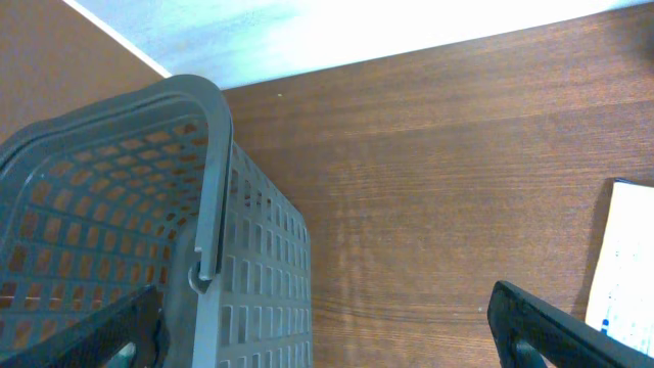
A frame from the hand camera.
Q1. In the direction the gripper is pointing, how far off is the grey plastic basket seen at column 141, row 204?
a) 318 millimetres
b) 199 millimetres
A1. a) 318 millimetres

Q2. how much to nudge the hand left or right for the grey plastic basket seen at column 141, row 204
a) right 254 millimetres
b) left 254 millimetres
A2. b) left 254 millimetres

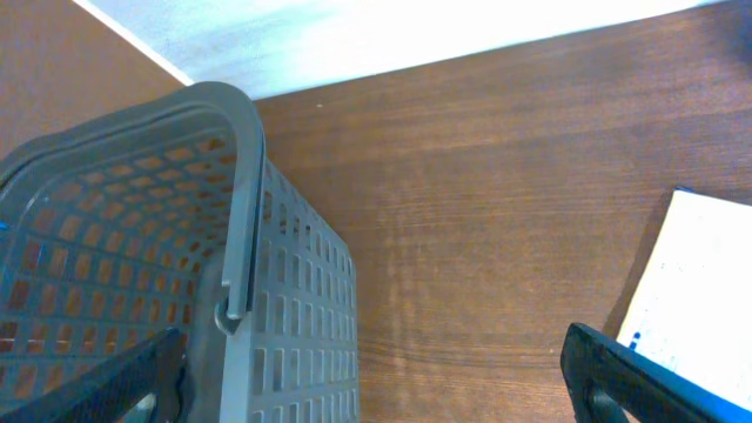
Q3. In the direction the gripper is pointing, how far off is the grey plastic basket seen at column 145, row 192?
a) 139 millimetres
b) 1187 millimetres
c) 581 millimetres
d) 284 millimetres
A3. d) 284 millimetres

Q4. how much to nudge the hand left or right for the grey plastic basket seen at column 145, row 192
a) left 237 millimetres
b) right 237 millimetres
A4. a) left 237 millimetres

